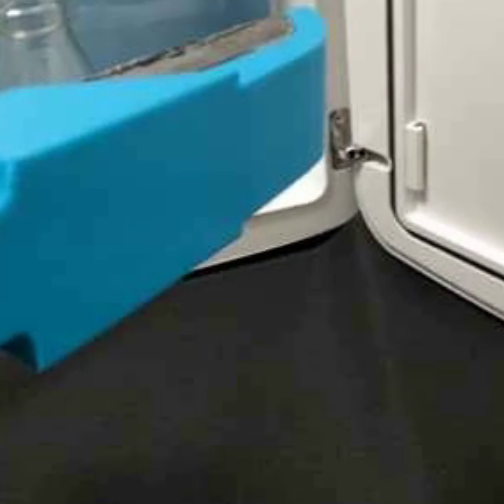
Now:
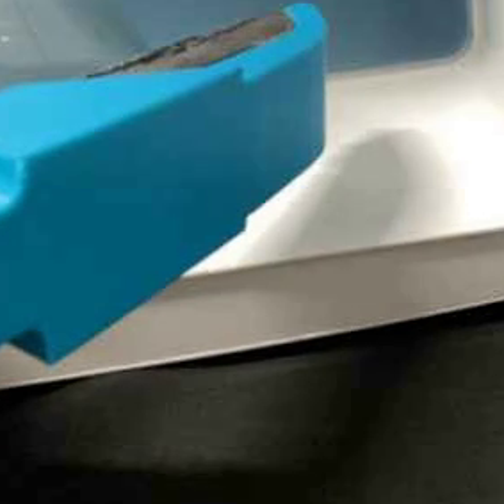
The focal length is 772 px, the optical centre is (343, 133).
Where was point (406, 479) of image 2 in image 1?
[267, 304]
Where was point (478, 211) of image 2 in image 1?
[290, 199]
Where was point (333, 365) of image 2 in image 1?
[230, 273]
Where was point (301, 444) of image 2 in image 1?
[221, 300]
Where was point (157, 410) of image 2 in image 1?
[152, 298]
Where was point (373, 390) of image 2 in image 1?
[249, 279]
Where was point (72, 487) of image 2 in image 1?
[122, 328]
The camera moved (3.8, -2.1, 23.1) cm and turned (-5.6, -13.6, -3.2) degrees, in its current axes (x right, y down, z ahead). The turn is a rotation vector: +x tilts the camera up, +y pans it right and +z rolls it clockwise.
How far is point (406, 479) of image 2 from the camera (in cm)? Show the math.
Same point in image 1: (267, 304)
Lens distortion: small
Corrected for the turn = (267, 304) rotated by (5.6, 13.6, 3.2) degrees = (444, 227)
Disparity in y = 227 - 479 = -252 px
Pixels from centre = 227 - 133 = 94 px
Depth = (focal length * move down - pixels from centre * move ahead) / disparity = (772 * (-2.1) - 94 * 23.1) / (-252) = (-1621.2 - 2171.4) / (-252) = -3792.6 / (-252) = 15.0 cm
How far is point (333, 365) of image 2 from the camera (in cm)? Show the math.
Same point in image 1: (230, 273)
Lens distortion: small
Corrected for the turn = (230, 273) rotated by (5.6, 13.6, 3.2) degrees = (409, 194)
Disparity in y = 194 - 365 = -171 px
Pixels from centre = 194 - 133 = 61 px
Depth = (focal length * move down - pixels from centre * move ahead) / disparity = (772 * (-2.1) - 61 * 23.1) / (-171) = (-1621.2 - 1409.1) / (-171) = -3030.3 / (-171) = 17.7 cm
